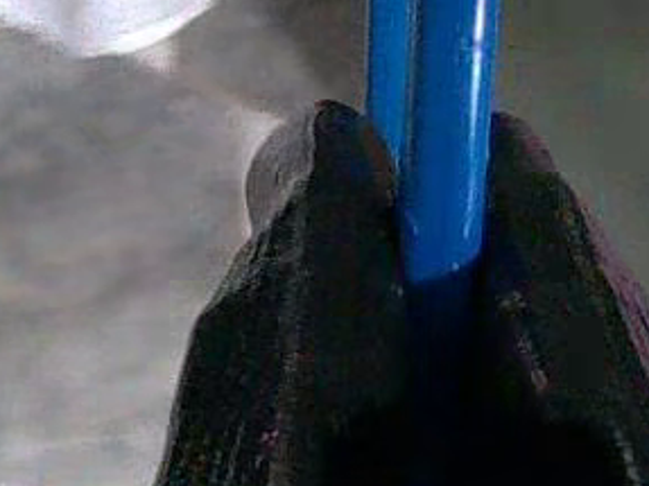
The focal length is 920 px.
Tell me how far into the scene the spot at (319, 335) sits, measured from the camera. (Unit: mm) 62
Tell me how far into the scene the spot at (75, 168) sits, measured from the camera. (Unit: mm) 819
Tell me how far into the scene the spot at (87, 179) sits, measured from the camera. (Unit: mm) 816
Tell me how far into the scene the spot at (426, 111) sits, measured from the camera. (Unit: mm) 67
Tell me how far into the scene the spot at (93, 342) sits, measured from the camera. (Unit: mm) 768
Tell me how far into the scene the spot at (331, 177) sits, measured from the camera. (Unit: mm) 74
